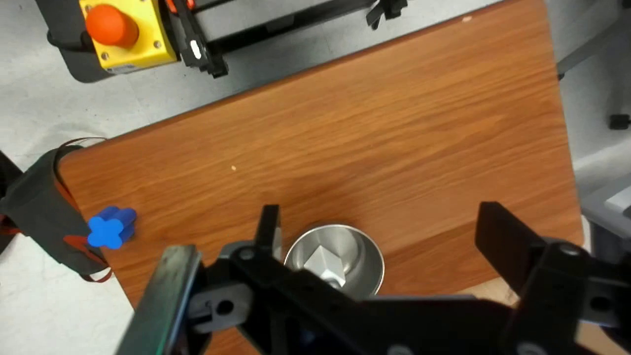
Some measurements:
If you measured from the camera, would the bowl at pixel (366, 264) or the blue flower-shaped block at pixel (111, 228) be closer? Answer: I'd say the blue flower-shaped block.
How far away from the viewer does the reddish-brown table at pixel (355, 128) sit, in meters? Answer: Its depth is about 0.432 meters.
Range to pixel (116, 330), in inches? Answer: 50.3 inches, roughly.
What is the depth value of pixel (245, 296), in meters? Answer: It's 0.114 meters away.
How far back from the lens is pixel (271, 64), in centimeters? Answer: Close to 108.7 centimeters.
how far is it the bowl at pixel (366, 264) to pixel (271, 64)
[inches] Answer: ~31.5 inches
